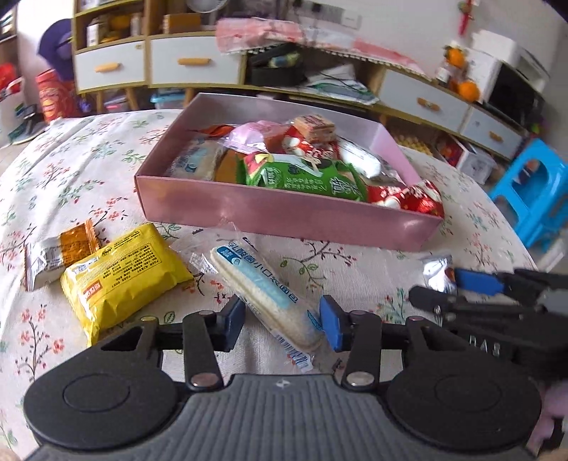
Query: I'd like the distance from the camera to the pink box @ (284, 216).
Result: about 7.6 inches
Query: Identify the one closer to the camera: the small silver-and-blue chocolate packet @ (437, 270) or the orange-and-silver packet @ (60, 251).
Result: the orange-and-silver packet
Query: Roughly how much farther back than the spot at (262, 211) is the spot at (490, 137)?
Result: about 30.1 inches
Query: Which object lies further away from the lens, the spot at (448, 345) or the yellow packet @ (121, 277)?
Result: the yellow packet @ (121, 277)
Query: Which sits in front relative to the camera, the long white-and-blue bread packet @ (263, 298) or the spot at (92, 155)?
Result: the long white-and-blue bread packet @ (263, 298)
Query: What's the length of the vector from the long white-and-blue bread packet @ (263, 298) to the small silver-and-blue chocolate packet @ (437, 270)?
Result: about 6.1 inches
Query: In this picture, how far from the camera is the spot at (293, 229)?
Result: about 8.1 inches
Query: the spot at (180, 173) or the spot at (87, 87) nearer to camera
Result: the spot at (180, 173)
